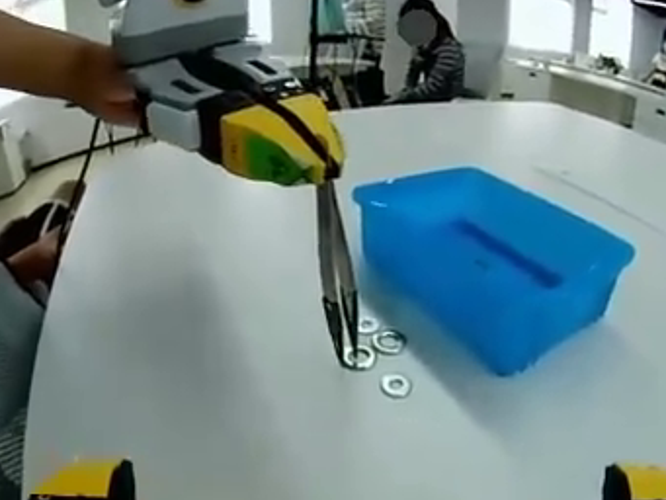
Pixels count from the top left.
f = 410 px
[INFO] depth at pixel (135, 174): 21 inches
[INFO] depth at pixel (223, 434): 7 inches
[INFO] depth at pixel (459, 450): 6 inches
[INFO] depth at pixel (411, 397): 8 inches
